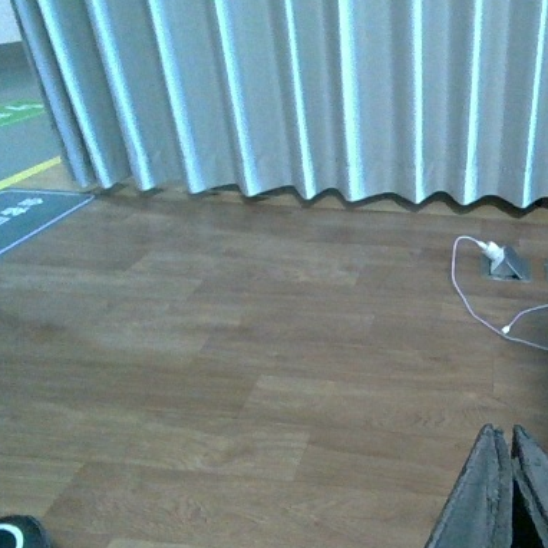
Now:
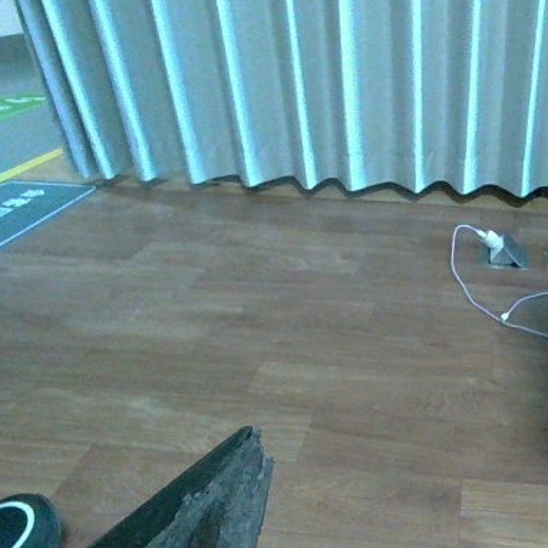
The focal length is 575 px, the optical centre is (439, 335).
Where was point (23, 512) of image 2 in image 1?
[12, 535]
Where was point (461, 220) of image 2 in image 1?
[461, 231]
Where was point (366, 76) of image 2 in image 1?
[367, 87]
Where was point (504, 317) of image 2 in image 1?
[505, 331]
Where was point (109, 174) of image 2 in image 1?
[107, 183]
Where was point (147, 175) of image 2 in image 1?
[145, 184]
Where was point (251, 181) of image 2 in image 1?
[250, 191]
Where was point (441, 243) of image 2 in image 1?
[441, 254]
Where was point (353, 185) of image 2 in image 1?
[353, 196]
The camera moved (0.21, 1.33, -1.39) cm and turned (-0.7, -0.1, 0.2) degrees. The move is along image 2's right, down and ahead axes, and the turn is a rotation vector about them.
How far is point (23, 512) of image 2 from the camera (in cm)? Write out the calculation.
In image 1: (12, 535)
Lens distortion: too large to triangulate
Depth ≈ 64.9 cm
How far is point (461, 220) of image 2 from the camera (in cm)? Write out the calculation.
In image 1: (461, 231)
Lens distortion: small
Without the rotation = (461, 231) rotated by (0.7, 0.1, -0.2) degrees = (462, 224)
Disparity in y = 224 - 220 = 4 px, too small to triangulate
Depth ≈ 161.3 cm
